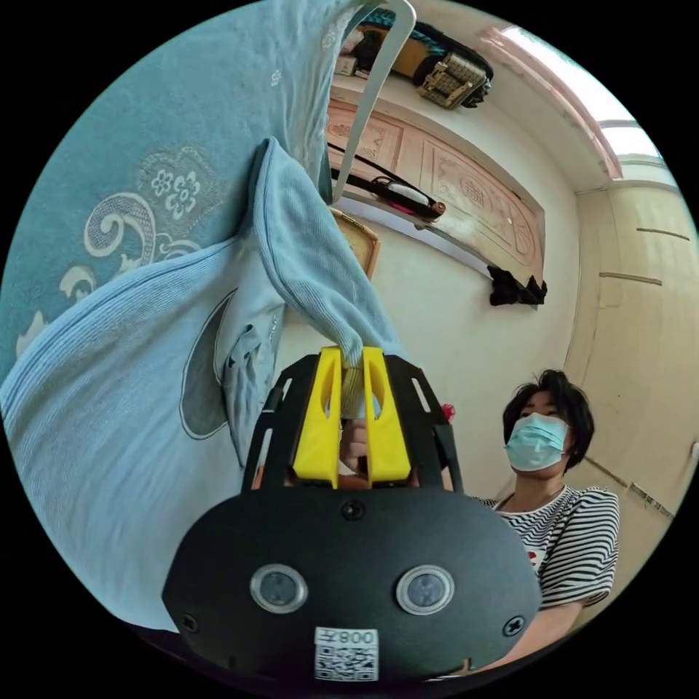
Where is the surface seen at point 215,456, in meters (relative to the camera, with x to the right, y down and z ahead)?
(-0.367, 0.276, 0.430)

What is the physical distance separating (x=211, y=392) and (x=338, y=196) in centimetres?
117.1

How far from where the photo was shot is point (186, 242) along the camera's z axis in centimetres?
18.2

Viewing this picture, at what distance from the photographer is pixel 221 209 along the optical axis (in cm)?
22.5

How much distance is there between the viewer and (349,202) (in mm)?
1169

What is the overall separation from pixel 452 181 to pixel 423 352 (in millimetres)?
1578

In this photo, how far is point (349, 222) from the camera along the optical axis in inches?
42.24

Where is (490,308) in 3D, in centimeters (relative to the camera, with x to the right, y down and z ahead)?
(129.7, -42.0, 162.6)

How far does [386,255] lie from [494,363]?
4.892 feet

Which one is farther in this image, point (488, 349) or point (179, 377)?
point (488, 349)

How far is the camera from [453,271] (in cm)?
147.4

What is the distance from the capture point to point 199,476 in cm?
32.2

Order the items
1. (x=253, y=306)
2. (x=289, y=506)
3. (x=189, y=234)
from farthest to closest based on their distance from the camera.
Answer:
(x=253, y=306), (x=189, y=234), (x=289, y=506)

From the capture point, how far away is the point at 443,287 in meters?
1.481

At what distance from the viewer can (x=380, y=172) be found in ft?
3.369

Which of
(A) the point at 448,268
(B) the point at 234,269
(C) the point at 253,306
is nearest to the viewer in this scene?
(B) the point at 234,269

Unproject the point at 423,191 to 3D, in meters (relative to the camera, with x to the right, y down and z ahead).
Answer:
(0.543, -1.232, 1.206)

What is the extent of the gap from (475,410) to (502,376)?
47.1cm

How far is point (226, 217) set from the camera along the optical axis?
244mm

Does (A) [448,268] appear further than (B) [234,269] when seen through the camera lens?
Yes

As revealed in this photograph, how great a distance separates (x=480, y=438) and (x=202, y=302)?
2.632m

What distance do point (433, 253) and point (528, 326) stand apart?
5.068 feet

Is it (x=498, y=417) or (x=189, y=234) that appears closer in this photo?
(x=189, y=234)
